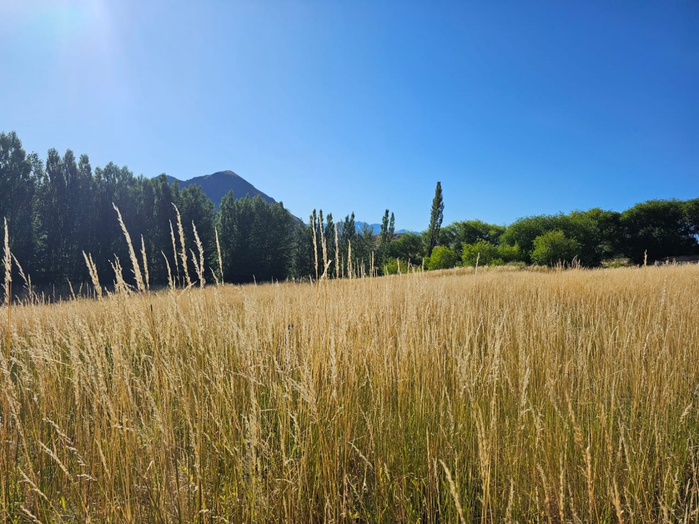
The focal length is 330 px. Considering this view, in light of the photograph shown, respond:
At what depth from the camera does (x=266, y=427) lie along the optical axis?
163 centimetres

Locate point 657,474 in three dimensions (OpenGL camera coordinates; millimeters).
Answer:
(1445, -998, -1533)

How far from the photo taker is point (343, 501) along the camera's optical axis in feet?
3.73

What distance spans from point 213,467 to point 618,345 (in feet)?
9.67

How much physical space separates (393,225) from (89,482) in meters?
38.3

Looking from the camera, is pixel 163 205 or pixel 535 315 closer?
pixel 535 315

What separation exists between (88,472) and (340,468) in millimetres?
1182

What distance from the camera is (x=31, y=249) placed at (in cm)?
2127

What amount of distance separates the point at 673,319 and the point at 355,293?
9.47ft

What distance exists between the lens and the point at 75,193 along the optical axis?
77.6ft

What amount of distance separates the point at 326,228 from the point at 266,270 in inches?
319

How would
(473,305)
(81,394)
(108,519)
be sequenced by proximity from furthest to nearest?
(473,305) → (81,394) → (108,519)

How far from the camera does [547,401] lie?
1.85 m

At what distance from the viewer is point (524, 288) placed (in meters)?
6.68

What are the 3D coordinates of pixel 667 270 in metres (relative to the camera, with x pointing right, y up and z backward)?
(7.63, -0.20, -7.83)

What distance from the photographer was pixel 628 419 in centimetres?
188

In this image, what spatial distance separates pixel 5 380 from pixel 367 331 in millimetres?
1864

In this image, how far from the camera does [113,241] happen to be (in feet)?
79.9

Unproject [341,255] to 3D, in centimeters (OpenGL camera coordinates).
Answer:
(-6, 5, -233)

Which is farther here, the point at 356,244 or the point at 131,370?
the point at 356,244

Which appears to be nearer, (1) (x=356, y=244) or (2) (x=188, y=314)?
(2) (x=188, y=314)

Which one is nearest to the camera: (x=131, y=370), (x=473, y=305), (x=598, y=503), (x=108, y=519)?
(x=108, y=519)

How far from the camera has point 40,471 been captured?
155 centimetres
